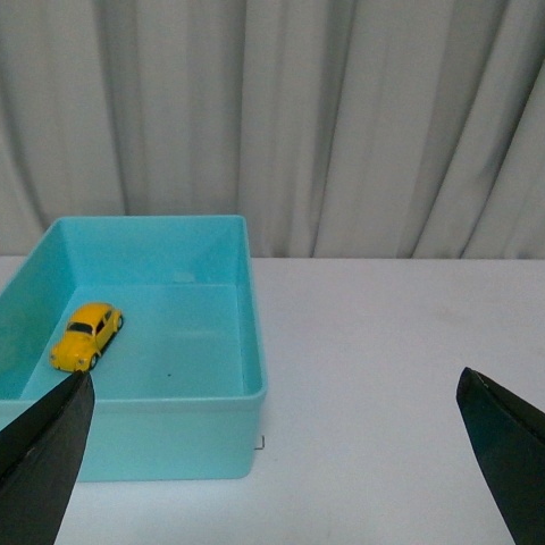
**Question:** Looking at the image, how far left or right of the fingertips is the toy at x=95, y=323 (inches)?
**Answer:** left by 5.8 inches

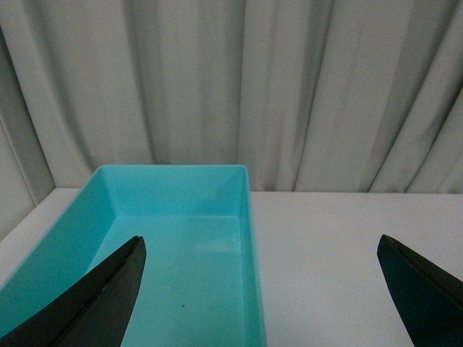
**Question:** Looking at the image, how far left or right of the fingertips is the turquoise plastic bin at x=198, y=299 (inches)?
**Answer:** left by 2.0 inches

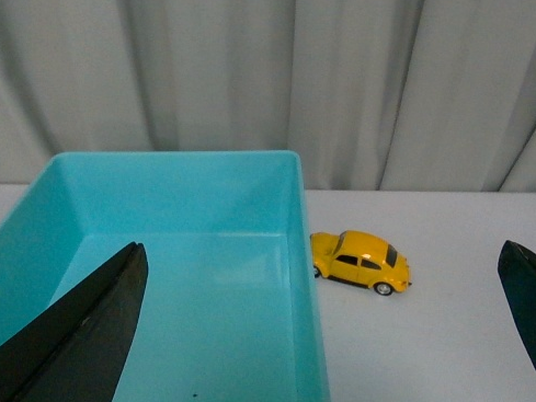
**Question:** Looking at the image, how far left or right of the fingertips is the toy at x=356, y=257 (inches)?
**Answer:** right by 2.6 inches

